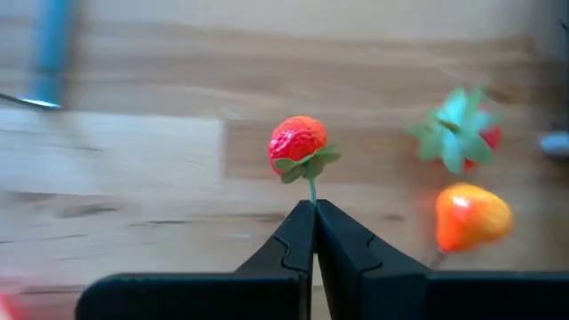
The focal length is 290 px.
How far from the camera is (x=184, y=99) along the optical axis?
15.9 centimetres

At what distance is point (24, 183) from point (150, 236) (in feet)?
0.241

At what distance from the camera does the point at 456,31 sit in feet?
0.544

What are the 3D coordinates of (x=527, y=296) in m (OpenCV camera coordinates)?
(0.029, 0.017, 0.035)

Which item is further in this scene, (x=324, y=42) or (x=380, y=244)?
(x=324, y=42)

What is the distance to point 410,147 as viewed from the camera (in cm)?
16.1

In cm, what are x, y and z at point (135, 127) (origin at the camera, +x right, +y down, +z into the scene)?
(-8.4, -1.7, 15.7)

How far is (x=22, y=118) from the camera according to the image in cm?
15.5

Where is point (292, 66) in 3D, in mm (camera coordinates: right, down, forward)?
(1, -52, 162)

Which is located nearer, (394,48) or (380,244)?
(380,244)

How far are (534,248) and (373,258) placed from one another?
153 mm

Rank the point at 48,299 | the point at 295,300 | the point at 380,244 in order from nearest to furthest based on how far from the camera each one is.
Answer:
the point at 295,300, the point at 380,244, the point at 48,299

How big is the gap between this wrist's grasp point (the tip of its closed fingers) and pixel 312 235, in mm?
33

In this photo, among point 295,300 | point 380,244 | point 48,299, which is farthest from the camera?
point 48,299

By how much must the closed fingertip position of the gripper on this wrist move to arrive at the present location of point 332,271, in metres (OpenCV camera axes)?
(0.001, 0.012, -0.030)

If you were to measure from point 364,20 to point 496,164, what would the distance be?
11.1 cm

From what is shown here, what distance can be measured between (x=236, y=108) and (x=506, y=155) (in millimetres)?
154

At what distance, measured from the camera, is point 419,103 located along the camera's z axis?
6.40 inches

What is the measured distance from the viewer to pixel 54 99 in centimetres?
15.6

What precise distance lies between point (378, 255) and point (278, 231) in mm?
26

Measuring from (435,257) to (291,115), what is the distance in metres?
0.111

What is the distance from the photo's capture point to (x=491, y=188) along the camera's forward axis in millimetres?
160

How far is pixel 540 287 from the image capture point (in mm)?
35

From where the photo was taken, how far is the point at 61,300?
149 millimetres

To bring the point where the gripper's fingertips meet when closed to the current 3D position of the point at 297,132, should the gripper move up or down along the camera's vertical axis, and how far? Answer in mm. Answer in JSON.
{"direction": "up", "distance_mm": 30}

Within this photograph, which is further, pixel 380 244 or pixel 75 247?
pixel 75 247

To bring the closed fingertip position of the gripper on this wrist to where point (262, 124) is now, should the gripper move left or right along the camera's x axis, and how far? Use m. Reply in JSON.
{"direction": "left", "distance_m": 0.026}
